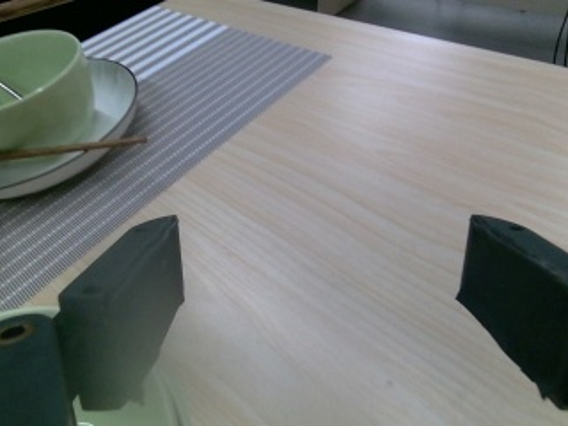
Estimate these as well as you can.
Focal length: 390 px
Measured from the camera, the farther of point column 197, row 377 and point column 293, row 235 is point column 293, row 235.
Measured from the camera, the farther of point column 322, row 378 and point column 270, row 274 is point column 270, row 274.
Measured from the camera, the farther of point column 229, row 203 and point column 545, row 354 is point column 229, row 203.
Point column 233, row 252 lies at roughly twenty-five centimetres from the camera.
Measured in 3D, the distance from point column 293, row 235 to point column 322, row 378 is nine centimetres.
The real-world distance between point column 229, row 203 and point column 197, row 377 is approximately twelve centimetres.
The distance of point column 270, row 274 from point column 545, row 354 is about seventeen centimetres.
